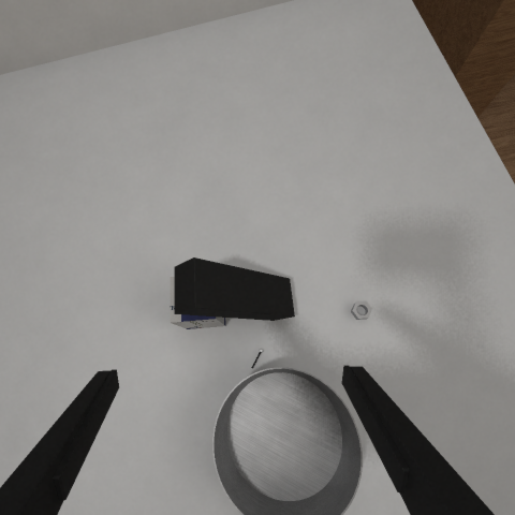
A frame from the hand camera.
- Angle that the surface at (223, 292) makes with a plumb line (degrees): 40 degrees
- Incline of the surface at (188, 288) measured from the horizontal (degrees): 40 degrees
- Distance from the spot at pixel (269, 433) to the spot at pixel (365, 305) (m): 0.183 metres
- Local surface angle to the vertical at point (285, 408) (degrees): 90 degrees
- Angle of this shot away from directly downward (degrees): 19 degrees
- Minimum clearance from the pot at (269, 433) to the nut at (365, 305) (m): 0.089 metres
